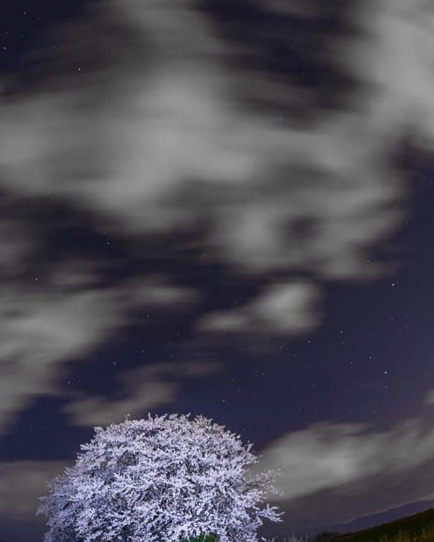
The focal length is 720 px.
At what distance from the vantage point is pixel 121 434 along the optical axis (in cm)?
2175

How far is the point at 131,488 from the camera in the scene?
831 inches

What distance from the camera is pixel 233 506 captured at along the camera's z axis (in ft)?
67.3

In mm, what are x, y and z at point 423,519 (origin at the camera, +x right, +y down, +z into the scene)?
(4428, 5373, 15824)

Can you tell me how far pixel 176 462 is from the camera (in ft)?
69.2

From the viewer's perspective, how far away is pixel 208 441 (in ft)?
70.3

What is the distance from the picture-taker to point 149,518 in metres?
20.6

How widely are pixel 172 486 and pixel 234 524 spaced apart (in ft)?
7.08

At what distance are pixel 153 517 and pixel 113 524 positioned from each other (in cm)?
141

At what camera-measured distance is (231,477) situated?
20.9 metres

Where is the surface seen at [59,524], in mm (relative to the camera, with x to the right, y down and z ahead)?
(-4934, 7976, 22122)

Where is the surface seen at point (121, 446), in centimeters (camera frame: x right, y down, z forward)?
(-292, 539, 2173)

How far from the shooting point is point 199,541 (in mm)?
20739

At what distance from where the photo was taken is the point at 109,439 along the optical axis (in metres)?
21.8
